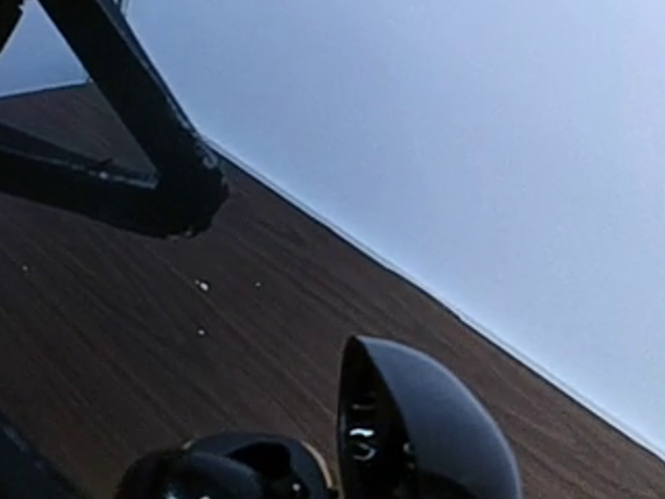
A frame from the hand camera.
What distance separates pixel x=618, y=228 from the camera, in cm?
roughly 55.3 cm

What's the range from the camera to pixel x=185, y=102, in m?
roughly 0.804 m

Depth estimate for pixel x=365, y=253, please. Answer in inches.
roughly 27.0 in

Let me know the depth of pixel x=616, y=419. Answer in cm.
roughly 58.6 cm

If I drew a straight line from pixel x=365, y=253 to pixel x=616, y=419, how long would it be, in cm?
roughly 28.7 cm

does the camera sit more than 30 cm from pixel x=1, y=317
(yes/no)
yes

